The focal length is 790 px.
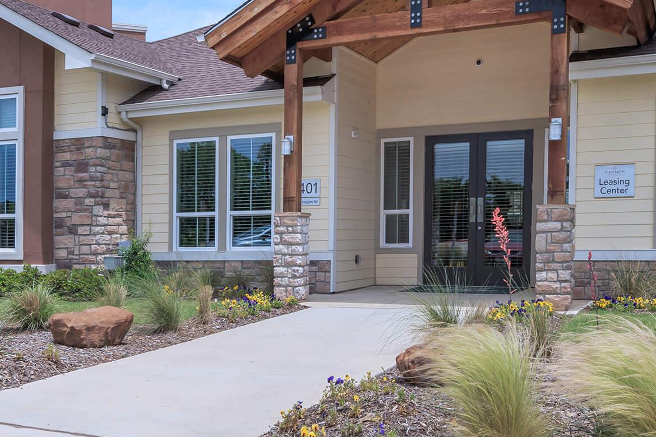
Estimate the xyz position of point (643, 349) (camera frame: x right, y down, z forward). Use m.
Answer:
(1.66, 0.69, 3.95)

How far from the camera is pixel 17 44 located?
15.1 metres

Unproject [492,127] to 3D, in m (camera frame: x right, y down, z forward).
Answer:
(2.67, -1.48, 12.64)

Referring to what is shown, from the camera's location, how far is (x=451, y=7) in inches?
393

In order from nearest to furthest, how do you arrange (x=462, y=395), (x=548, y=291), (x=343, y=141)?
(x=462, y=395) → (x=548, y=291) → (x=343, y=141)

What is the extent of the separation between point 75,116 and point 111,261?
2.65m

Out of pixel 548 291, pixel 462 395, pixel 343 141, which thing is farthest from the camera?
pixel 343 141

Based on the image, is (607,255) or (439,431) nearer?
(439,431)

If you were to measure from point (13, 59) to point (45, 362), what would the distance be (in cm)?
935

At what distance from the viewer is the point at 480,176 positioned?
501 inches

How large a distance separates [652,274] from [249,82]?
7.57 metres

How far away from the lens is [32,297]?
9.39 m

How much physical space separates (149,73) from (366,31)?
5.37 m

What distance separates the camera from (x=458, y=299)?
7.88 meters

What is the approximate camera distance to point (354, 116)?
13120mm

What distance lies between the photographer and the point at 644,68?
1006cm

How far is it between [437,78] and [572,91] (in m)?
2.97

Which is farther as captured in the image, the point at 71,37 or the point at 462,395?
the point at 71,37

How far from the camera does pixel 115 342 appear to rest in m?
8.17

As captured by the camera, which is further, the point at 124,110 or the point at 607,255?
the point at 124,110

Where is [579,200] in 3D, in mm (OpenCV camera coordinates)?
(3526, -253, 10721)

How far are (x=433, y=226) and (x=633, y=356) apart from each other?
932cm

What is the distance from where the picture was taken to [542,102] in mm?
12181
